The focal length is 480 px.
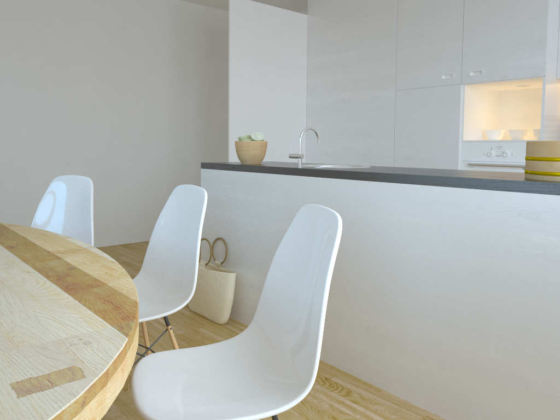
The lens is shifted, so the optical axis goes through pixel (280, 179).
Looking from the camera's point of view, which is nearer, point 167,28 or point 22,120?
point 22,120

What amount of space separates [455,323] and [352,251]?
0.55 metres

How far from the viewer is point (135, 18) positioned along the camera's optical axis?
16.9 ft

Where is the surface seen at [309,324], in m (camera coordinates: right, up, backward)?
(0.07, -0.36, -1.20)

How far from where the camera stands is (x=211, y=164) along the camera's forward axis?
122 inches

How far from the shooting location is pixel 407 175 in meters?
1.99

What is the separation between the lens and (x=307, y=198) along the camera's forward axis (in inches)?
96.0

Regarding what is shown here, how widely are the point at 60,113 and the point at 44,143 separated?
0.33 meters

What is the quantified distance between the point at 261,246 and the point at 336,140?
220 centimetres

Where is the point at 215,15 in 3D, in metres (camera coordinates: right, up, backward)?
(-0.78, 1.97, -5.79)

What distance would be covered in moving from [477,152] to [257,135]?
175 cm

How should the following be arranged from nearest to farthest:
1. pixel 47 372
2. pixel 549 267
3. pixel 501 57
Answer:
pixel 47 372 < pixel 549 267 < pixel 501 57

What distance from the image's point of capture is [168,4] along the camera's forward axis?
5385mm

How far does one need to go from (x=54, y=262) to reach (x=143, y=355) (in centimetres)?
56

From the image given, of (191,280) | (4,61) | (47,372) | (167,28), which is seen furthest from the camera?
(167,28)

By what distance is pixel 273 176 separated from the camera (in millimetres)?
2637

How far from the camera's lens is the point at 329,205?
2324 mm

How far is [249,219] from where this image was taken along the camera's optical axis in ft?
9.24

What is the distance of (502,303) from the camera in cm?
171

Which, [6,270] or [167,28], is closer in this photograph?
[6,270]

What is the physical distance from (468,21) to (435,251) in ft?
7.92

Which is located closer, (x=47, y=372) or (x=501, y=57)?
(x=47, y=372)

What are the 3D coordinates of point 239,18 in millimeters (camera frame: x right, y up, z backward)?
(-364, 1460, -4386)
